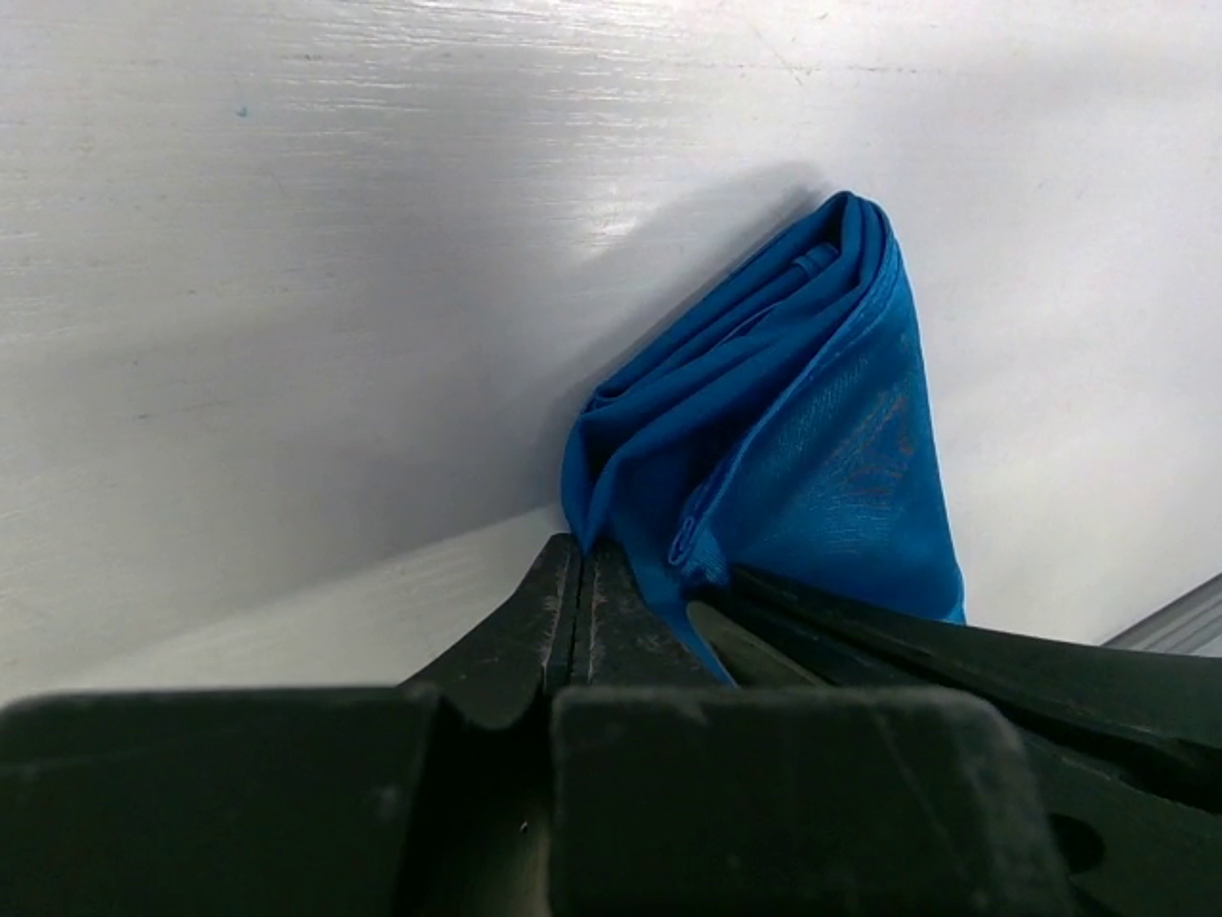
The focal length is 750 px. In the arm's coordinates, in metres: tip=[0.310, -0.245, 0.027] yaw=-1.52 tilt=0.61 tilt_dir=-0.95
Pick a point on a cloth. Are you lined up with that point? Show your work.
Cloth: at (760, 440)
Going straight down, the gripper lands at: (547, 506)
Offset right in the picture ≈ 0.036 m
Offset up in the picture ≈ 0.018 m
Picture right, in the arm's axes = (cos(yaw), sin(yaw)) = (cos(-1.52), sin(-1.52)) = (0.051, -0.999)
Picture up, in the arm's axes = (-sin(yaw), cos(yaw)) = (0.999, 0.051)
Move = offset right × picture right + offset up × picture up = 0.036 × (0.051, -0.999) + 0.018 × (0.999, 0.051) = (0.020, -0.035) m
Goal = tip + move = (0.310, -0.245) + (0.020, -0.035) = (0.330, -0.280) m
Length of the move = √(0.020² + (-0.035)²) = 0.040 m
Lined up (within 0.02 m)? 0.040 ≥ 0.02, so no
